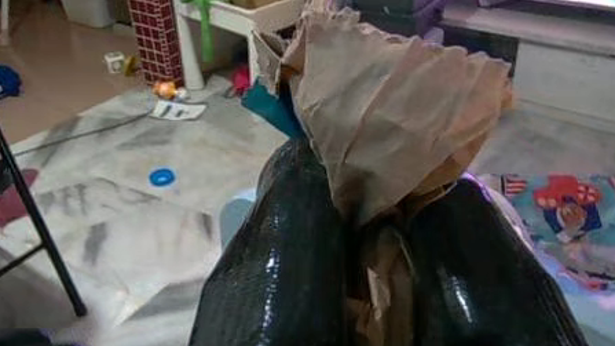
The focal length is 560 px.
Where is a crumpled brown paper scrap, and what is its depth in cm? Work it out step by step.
Position in the image: (392, 109)
Opposite edges: (305, 134), (484, 55)
Size in pixels = sqrt((484 - 305)^2 + (134 - 55)^2) = 196 px
True size ≈ 2.5 cm
Depth = focal length * true size / size in pixels = 560 * 2.5 / 196 = 7.1 cm
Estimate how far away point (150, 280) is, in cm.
128.7
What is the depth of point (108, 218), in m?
1.49
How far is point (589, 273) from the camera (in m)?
1.04
